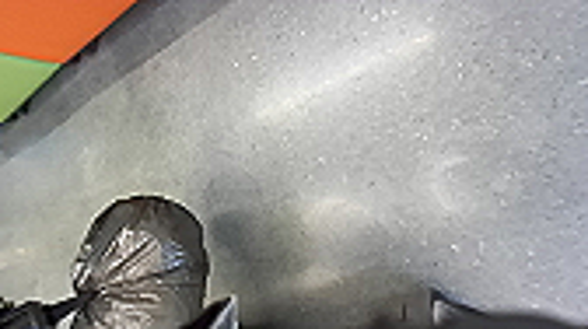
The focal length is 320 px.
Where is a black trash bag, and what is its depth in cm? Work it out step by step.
Pixel: (141, 260)
Edge pixels: (78, 262), (204, 262)
Size in the image = 204 - 78 = 126 px
Actual size ≈ 20.0 cm
Depth = focal length · actual size / size in the image = 320 · 20.0 / 126 = 50.8 cm
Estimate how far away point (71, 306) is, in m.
0.532
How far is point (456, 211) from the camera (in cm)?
62.7
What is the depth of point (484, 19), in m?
0.596
